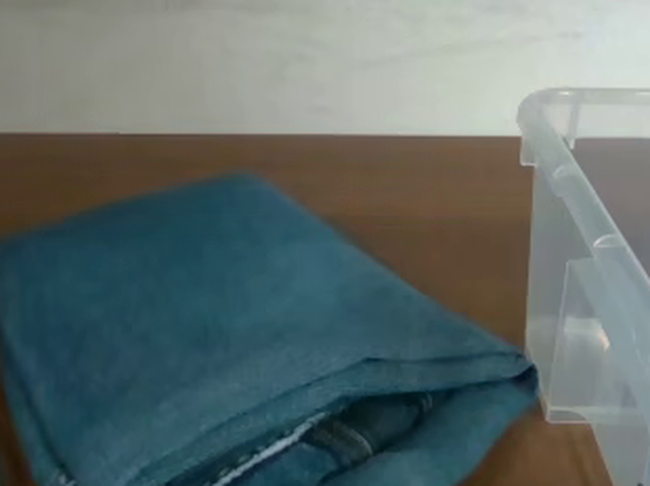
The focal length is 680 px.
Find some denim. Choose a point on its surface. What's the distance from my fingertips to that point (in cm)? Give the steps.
Where the fingertips would meet: pixel (327, 462), depth ≈ 9.5 cm
Denim: pixel (261, 401), depth ≈ 26.5 cm
Forward = object depth − fingertip depth = 26.5 − 9.5 = 17.0 cm
Right of the fingertips ≈ -2.8 cm
Down from the fingertips ≈ 3.6 cm
Distance = √(forward² + right² + down²) = √(17.0² + (-2.8)² + 3.6²) = 17.6 cm
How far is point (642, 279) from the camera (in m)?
0.198
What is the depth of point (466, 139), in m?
0.619
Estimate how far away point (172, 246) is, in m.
0.371
